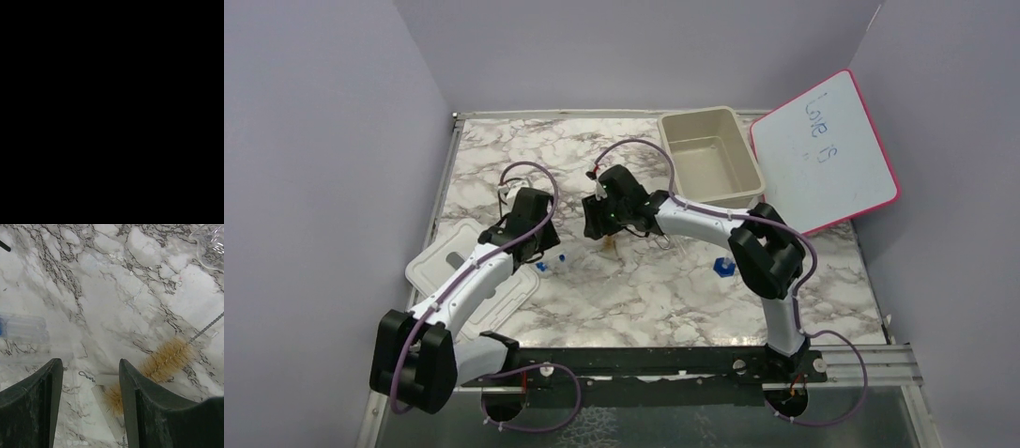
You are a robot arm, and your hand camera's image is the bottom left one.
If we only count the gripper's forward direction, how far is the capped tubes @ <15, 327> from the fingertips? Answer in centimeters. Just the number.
8.2
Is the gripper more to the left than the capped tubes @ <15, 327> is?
No.
